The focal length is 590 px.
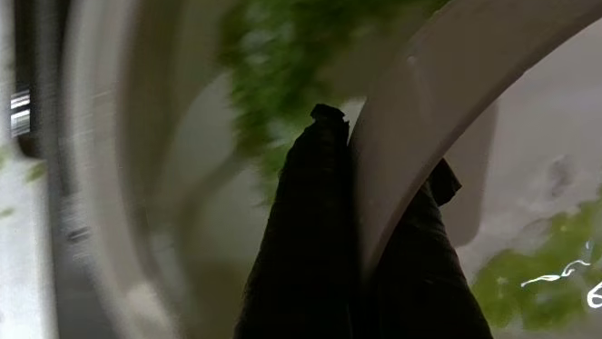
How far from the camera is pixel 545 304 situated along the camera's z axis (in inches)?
6.51

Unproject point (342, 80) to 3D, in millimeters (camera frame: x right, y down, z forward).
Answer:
(13, -28, 190)

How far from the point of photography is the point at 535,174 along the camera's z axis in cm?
15.5

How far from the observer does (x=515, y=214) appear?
160mm

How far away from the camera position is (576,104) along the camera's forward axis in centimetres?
14.5

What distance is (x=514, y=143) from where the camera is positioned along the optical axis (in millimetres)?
152

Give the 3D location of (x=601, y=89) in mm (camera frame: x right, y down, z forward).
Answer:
(72, -19, 142)

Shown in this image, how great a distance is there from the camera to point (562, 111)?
0.146 meters

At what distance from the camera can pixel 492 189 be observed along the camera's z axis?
0.158 m

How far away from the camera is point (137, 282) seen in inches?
6.44

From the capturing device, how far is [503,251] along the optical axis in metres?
0.164
